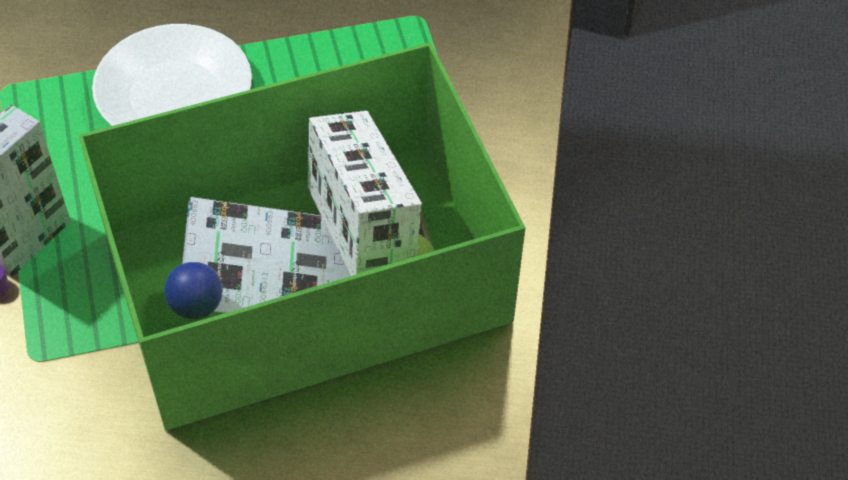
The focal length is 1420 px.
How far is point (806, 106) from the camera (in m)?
2.71
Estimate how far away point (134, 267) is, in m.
1.54
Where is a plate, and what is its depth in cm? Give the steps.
Location: (167, 72)
Edge pixels: (93, 86), (239, 48)
Size in the image = √((239 - 93)² + (86 - 48)²) = 151 px
True size ≈ 17.7 cm
Depth = focal length × true size / size in the image = 1420 × 17.7 / 151 = 166.5 cm
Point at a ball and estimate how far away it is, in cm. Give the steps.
Location: (193, 290)
Edge pixels: (165, 290), (222, 290)
Size in the image = 222 - 165 = 57 px
True size ≈ 5.5 cm
Depth = focal length × true size / size in the image = 1420 × 5.5 / 57 = 137.0 cm
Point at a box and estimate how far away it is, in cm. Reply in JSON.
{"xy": [361, 192], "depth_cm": 138.7}
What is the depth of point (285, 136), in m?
1.54
